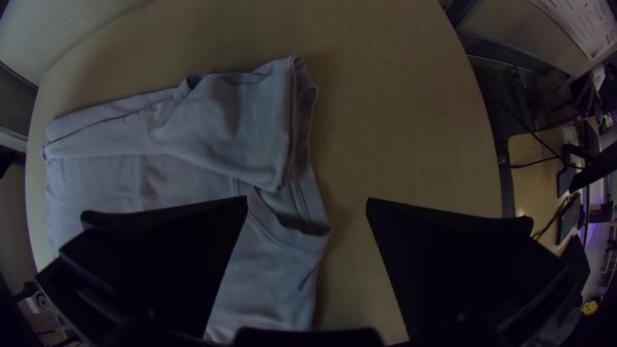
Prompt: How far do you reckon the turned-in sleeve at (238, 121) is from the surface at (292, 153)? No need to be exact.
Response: approx. 7 centimetres

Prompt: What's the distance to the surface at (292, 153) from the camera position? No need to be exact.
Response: approx. 23 centimetres

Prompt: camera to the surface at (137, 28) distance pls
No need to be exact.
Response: approx. 29 centimetres

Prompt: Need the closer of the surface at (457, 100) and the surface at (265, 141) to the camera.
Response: the surface at (265, 141)

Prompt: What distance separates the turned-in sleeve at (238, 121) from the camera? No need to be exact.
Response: approx. 22 centimetres

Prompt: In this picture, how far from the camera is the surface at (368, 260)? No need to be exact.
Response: approx. 22 centimetres

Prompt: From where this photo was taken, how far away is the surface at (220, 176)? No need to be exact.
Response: approx. 24 centimetres

